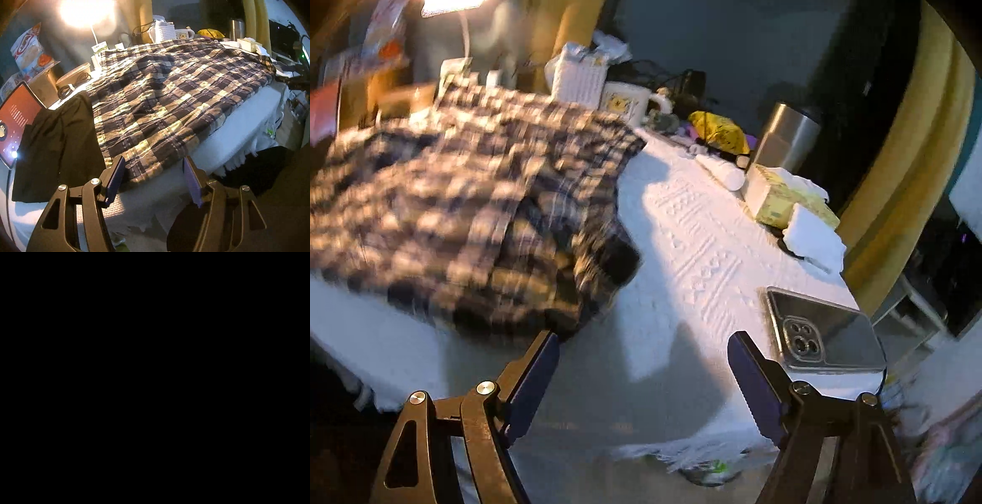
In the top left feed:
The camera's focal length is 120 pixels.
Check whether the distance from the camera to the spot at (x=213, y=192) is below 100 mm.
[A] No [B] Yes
[B] Yes
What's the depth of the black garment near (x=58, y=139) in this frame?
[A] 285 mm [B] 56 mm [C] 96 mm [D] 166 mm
[D] 166 mm
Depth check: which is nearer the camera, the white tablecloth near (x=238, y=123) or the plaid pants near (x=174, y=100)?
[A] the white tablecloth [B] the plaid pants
[A] the white tablecloth
